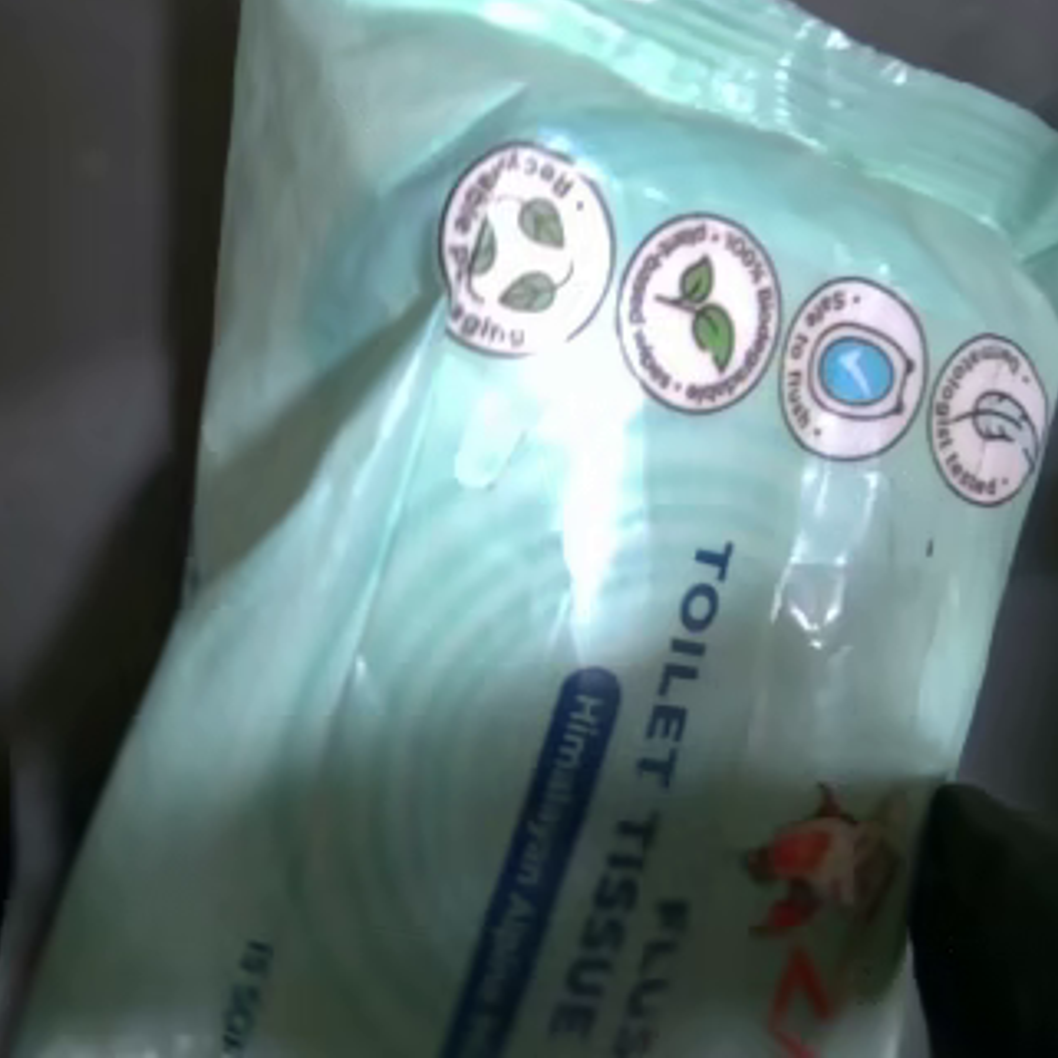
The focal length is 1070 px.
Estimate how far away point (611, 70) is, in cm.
8.2
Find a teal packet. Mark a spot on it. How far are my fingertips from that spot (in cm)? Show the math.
Where the fingertips would meet: at (425, 847), depth ~ 9.5 cm
Teal packet: at (654, 255), depth ~ 7.5 cm
Forward = object depth - fingertip depth = 7.5 - 9.5 = -2.0 cm
Right of the fingertips ~ 1.6 cm
Down from the fingertips ~ -4.9 cm
Total distance = sqrt(forward**2 + right**2 + down**2) = sqrt((-2.0)**2 + 1.6**2 + (-4.9)**2) = 5.5 cm
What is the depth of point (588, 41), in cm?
8.3
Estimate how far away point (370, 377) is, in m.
0.073
